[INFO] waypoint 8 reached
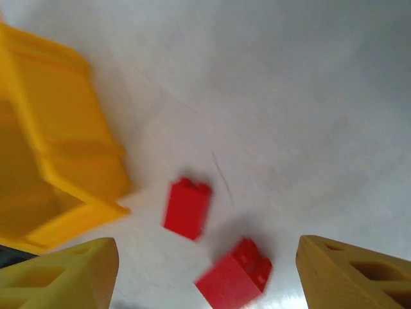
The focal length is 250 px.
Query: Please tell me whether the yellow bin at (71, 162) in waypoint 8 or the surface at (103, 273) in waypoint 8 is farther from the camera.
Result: yellow bin at (71, 162) in waypoint 8
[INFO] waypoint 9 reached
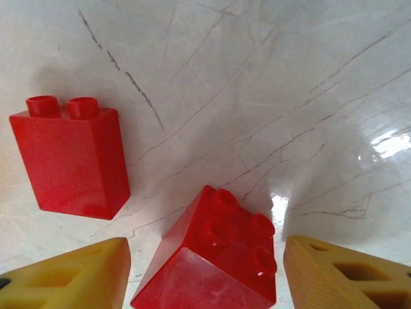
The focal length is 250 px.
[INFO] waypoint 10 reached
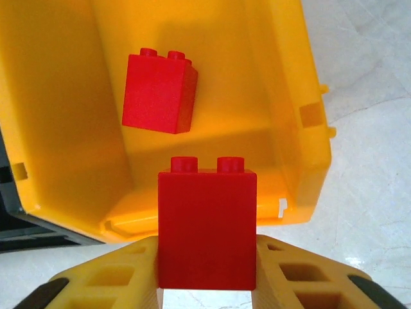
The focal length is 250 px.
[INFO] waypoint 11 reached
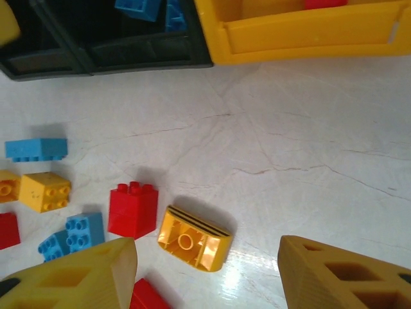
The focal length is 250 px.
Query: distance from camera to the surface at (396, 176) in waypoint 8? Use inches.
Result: 6
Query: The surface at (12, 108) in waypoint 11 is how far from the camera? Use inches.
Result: 13
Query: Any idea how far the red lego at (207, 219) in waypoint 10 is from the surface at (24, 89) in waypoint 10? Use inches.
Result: 4
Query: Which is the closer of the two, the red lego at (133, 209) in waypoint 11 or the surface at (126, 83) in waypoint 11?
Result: red lego at (133, 209) in waypoint 11
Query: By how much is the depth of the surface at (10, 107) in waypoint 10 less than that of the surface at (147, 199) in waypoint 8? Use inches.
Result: 5
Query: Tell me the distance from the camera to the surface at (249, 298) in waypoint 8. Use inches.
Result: 6
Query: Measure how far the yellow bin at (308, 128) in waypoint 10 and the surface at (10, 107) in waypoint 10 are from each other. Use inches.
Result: 4
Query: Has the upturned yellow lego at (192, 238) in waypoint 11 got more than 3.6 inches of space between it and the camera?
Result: Yes.
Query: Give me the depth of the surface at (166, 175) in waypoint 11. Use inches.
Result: 9
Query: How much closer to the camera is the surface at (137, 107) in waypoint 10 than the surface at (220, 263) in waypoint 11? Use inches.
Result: 3
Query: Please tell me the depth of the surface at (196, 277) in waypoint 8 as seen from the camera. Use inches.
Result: 8
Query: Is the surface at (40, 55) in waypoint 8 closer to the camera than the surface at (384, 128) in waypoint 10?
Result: No.
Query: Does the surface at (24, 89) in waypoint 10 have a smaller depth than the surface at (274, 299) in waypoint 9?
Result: No.
